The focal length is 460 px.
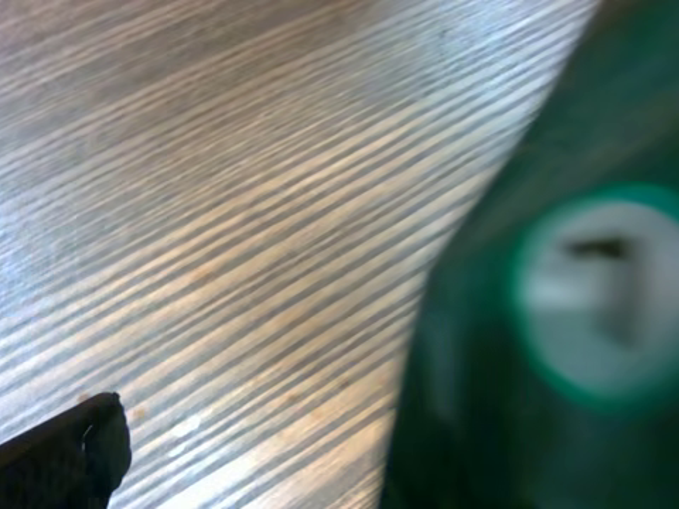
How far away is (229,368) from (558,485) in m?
0.197

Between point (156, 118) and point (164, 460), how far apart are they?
132 mm

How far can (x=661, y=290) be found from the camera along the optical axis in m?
0.253

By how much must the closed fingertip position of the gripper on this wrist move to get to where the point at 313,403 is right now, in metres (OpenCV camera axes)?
(-0.012, 0.031, 0.104)

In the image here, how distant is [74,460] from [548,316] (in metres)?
0.218

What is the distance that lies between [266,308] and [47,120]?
9.9 cm

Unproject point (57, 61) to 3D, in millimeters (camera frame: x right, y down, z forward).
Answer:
(-91, -62, 148)

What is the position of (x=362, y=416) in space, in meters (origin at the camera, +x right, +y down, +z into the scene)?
(0.011, 0.074, 0.208)

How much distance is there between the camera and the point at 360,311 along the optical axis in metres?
0.198

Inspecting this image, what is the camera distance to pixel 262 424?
0.194 m

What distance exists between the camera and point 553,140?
21.2cm

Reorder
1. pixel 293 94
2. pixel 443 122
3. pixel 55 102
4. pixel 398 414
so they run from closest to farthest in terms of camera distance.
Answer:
pixel 55 102 < pixel 293 94 < pixel 443 122 < pixel 398 414

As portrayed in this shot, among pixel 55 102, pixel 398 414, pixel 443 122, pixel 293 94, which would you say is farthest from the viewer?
pixel 398 414

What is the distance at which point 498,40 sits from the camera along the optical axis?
0.194 metres

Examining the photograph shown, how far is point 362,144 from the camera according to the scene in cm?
18.4

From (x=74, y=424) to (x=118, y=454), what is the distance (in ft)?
0.060

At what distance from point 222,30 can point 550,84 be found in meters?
0.145

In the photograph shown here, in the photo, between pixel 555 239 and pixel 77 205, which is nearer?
pixel 77 205

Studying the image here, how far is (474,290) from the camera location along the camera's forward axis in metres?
0.215

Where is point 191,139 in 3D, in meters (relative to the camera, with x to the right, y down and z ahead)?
(-0.053, -0.041, 0.164)

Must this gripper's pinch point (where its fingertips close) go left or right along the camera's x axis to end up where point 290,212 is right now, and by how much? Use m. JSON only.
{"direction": "left", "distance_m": 0.020}

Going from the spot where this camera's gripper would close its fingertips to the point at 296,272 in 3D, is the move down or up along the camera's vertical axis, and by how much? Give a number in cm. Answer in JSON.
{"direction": "up", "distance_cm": 2.7}

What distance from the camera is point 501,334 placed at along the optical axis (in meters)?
0.228

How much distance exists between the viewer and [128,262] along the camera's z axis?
16.6 centimetres

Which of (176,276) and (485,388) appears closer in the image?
(176,276)

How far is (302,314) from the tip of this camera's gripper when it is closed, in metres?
0.097
